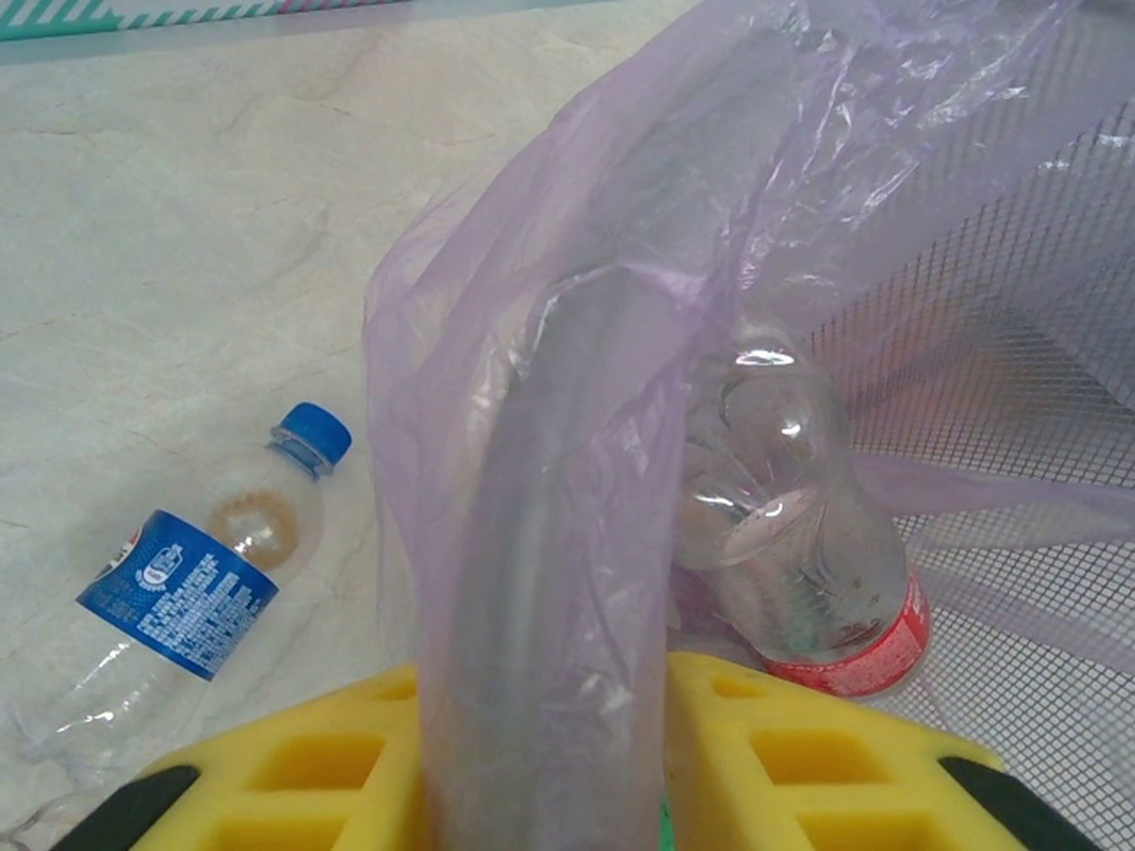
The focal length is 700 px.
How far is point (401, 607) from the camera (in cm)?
32.1
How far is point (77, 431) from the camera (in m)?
0.303
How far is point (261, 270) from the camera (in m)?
0.350
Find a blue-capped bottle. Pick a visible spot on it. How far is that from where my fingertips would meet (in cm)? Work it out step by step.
Where the fingertips would meet: at (563, 691), depth ~ 9.3 cm
Blue-capped bottle: at (112, 672), depth ~ 28.0 cm
Forward = object depth - fingertip depth = 28.0 - 9.3 = 18.7 cm
Right of the fingertips ~ -18.2 cm
Down from the fingertips ~ 6.4 cm
Distance = sqrt(forward**2 + right**2 + down**2) = sqrt(18.7**2 + (-18.2)**2 + 6.4**2) = 26.9 cm
